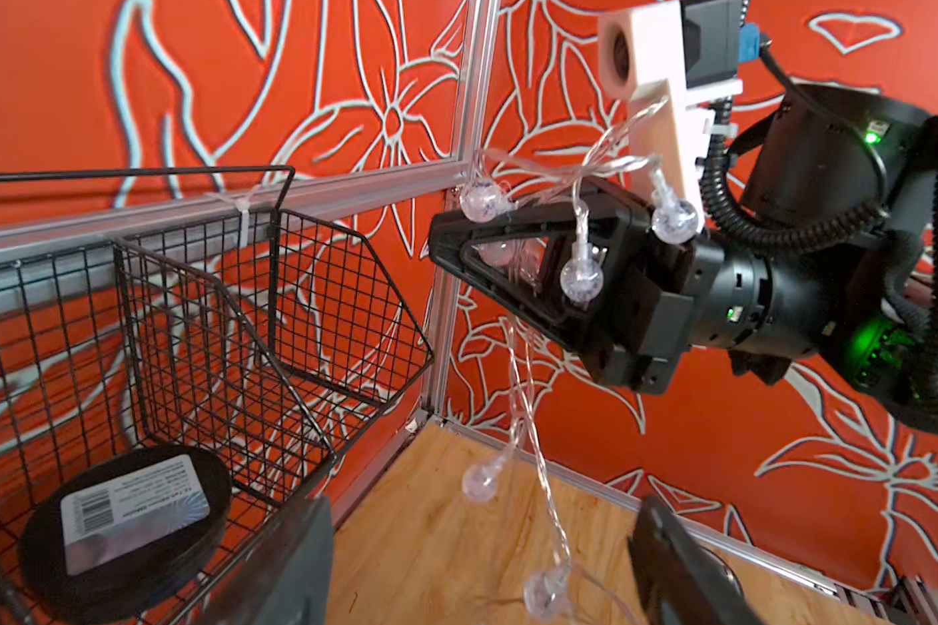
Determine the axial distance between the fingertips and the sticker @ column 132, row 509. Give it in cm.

8.3

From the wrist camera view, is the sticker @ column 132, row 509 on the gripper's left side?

Yes.

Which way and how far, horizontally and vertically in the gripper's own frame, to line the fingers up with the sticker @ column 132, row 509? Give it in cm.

left 17.2, then down 11.1

